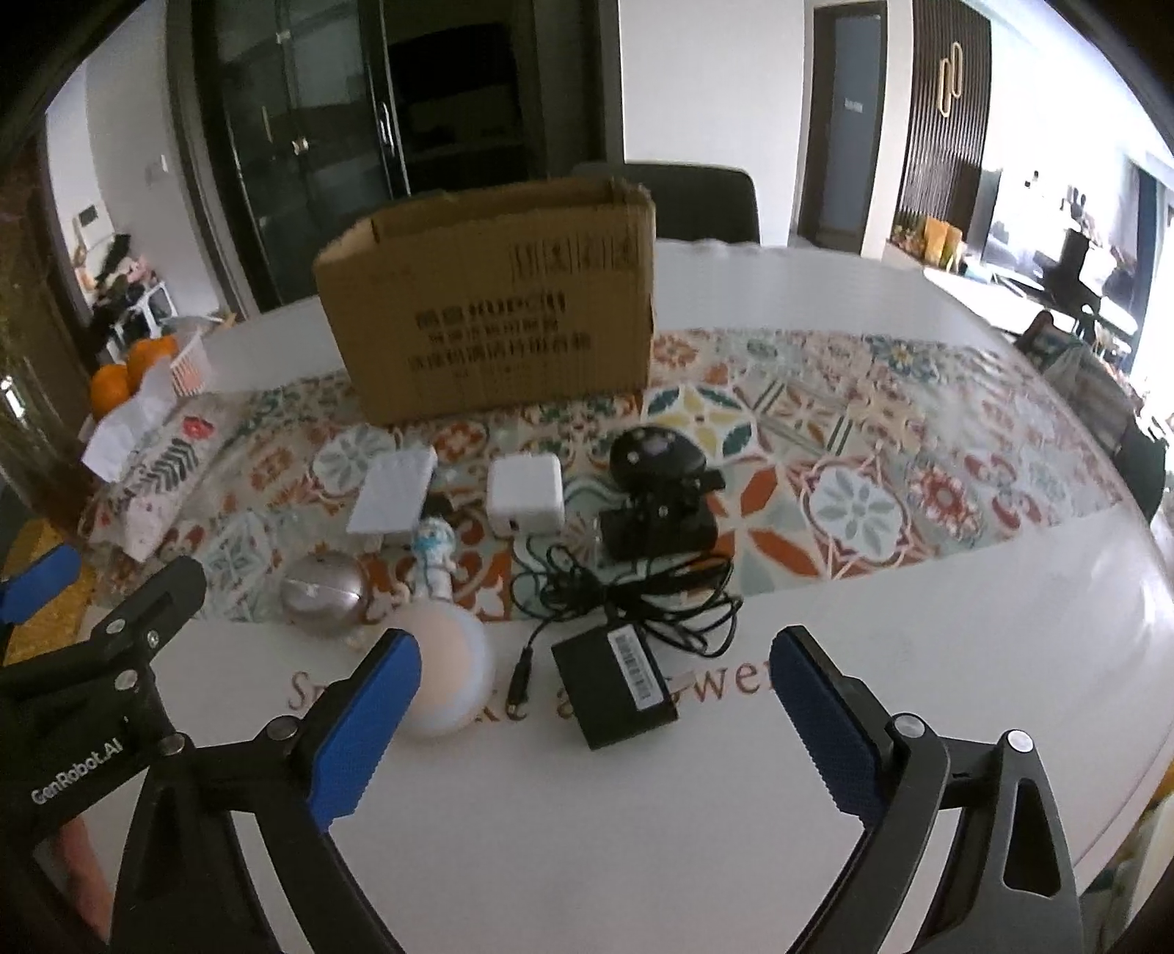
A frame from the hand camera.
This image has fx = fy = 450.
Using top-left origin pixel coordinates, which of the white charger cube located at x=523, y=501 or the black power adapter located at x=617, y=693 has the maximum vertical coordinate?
the black power adapter
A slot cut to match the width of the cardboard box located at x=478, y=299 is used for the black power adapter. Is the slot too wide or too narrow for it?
too wide
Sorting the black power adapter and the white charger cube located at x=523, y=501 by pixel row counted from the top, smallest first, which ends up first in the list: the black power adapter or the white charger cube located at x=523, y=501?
the white charger cube
